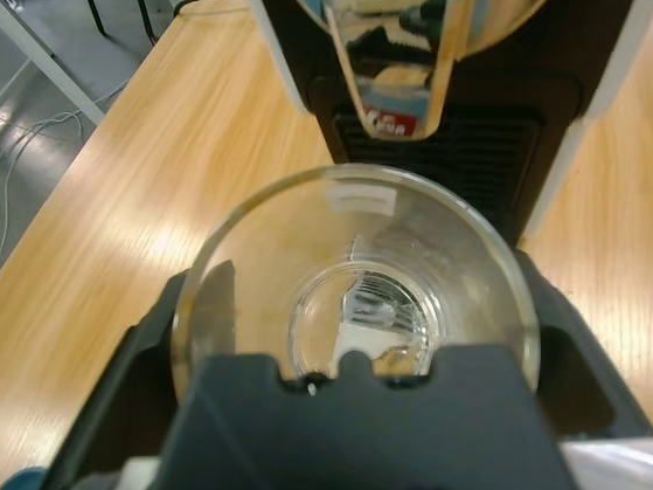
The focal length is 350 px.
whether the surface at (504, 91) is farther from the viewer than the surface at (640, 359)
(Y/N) N
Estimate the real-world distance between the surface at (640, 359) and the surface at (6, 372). Around 41 centimetres
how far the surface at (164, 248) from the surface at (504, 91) Around 25 centimetres
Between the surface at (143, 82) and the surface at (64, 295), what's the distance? Around 25 centimetres
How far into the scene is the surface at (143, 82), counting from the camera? Around 41 centimetres
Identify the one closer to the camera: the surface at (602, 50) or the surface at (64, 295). The surface at (602, 50)
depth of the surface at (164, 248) Around 28 centimetres
